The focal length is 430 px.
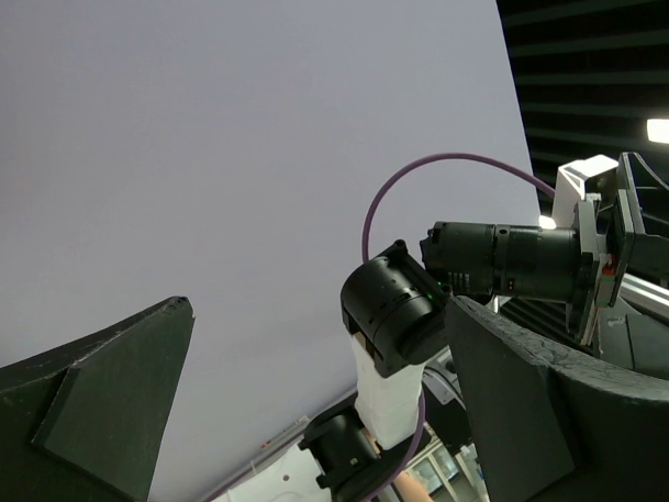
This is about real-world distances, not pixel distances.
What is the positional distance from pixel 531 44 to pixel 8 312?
2862 mm

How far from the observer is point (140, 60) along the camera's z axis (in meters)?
0.53

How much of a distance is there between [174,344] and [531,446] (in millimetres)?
102

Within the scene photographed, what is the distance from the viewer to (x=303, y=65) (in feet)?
1.99

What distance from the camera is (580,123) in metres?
2.54

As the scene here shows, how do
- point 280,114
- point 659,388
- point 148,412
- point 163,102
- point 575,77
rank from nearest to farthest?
point 659,388, point 148,412, point 163,102, point 280,114, point 575,77

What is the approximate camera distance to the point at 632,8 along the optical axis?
6.390ft

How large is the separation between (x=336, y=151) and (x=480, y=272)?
0.41 metres

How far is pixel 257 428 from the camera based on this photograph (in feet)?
2.67

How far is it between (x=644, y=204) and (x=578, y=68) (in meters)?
2.57

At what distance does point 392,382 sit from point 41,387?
0.34 m

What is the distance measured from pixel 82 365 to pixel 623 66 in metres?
2.69

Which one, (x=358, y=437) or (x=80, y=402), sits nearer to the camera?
(x=80, y=402)

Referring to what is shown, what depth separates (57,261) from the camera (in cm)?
57.5

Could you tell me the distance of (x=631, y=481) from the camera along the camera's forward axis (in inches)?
2.39

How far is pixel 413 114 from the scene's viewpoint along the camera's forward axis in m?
0.70

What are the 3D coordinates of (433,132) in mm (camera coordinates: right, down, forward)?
(167, -200, 728)

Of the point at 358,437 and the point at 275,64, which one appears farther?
the point at 275,64

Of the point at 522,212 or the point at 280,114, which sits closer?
the point at 280,114

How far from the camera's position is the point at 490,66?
0.72m

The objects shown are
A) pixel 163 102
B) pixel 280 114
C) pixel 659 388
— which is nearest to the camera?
pixel 659 388

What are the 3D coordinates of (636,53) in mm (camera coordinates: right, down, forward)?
(1434, -939, 2034)

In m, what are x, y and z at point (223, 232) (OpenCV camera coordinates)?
(-0.167, -0.028, 0.649)
